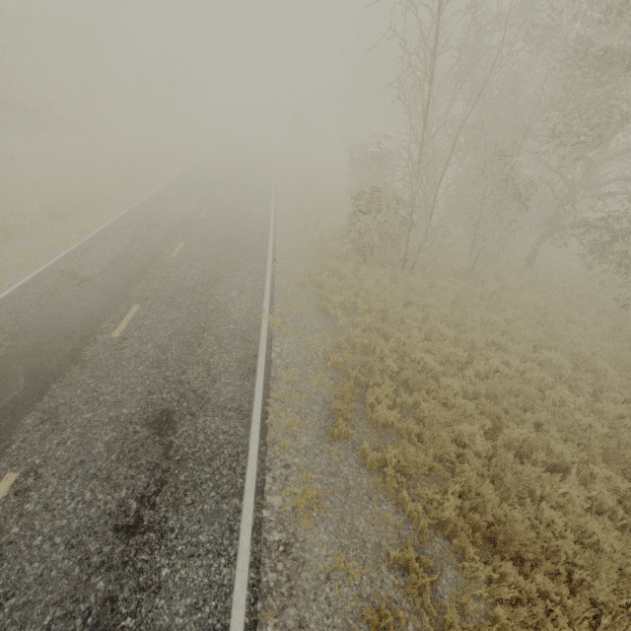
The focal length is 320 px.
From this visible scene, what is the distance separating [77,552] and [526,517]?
22.2 feet

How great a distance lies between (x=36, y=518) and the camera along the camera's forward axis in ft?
14.7

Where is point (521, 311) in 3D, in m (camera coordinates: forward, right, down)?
(12.66, 8.25, -0.18)

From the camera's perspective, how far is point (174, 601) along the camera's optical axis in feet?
13.1

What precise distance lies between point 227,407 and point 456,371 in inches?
250

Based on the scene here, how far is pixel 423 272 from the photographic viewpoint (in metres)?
15.0

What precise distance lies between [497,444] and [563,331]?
266 inches

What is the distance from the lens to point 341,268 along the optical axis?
12.4 metres

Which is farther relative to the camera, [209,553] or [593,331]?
[593,331]

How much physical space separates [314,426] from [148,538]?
3.36m

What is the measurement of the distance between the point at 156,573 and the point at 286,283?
9.15 metres

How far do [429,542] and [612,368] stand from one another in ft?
28.2

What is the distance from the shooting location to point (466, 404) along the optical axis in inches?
304

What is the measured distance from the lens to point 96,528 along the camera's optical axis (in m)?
4.47

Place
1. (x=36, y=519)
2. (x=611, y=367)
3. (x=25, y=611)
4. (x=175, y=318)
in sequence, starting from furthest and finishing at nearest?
1. (x=611, y=367)
2. (x=175, y=318)
3. (x=36, y=519)
4. (x=25, y=611)

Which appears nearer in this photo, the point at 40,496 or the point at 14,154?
the point at 40,496

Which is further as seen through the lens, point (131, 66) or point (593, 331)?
point (131, 66)

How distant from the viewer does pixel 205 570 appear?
4.31 meters

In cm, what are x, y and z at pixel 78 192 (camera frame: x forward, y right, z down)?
(1695, -1274, -660)

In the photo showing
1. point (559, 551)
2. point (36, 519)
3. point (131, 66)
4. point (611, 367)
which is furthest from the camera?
point (131, 66)
